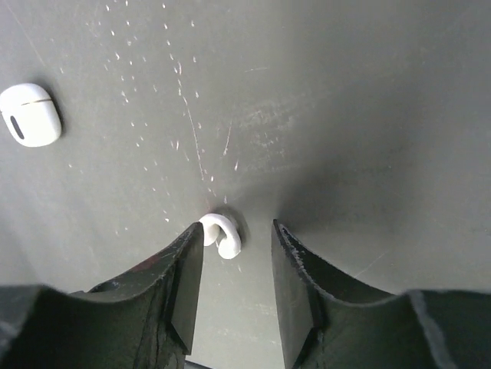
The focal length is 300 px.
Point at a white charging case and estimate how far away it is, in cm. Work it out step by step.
Location: (28, 109)
Opposite edges: (17, 85), (43, 145)
Span in the image = √((43 − 17)² + (145 − 85)²) = 65 px
Real span ≈ 4.4 cm
Depth = focal length × real span / span in the image = 300 × 4.4 / 65 = 20.3 cm
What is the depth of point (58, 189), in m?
0.277
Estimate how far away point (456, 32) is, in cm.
8.7
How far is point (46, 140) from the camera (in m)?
0.221
